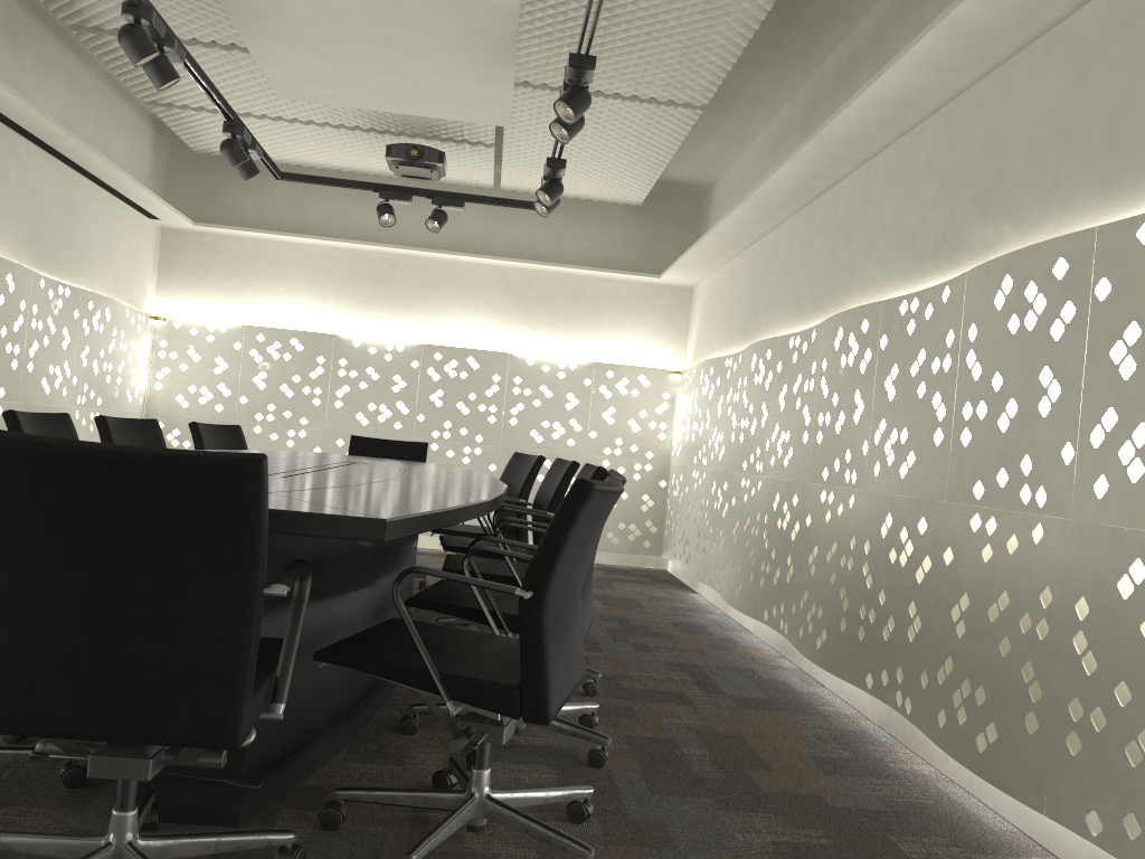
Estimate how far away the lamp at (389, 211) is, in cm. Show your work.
Endpoints: (378, 203), (411, 203)
Actual size ≈ 17.7 cm
Size in the image = 411 − 378 = 33 px
Focal length ≈ 990 px
Depth = focal length × actual size / size in the image = 990 × 17.7 / 33 = 531.0 cm
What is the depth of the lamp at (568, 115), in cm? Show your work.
Endpoints: (579, 85), (560, 144)
Actual size ≈ 21.8 cm
Size in the image = √((579 − 560)² + (144 − 85)²) = 62 px
Depth = focal length × actual size / size in the image = 990 × 21.8 / 62 = 348.1 cm
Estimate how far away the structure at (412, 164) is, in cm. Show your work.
Endpoints: (385, 157), (446, 165)
Actual size ≈ 34.9 cm
Size in the image = √((446 − 385)² + (165 − 157)²) = 62 px
Depth = focal length × actual size / size in the image = 990 × 34.9 / 62 = 557.3 cm
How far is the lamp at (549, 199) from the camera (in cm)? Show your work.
Endpoints: (555, 177), (542, 217)
Actual size ≈ 19.3 cm
Size in the image = √((555 − 542)² + (217 − 177)²) = 42 px
Depth = focal length × actual size / size in the image = 990 × 19.3 / 42 = 454.9 cm
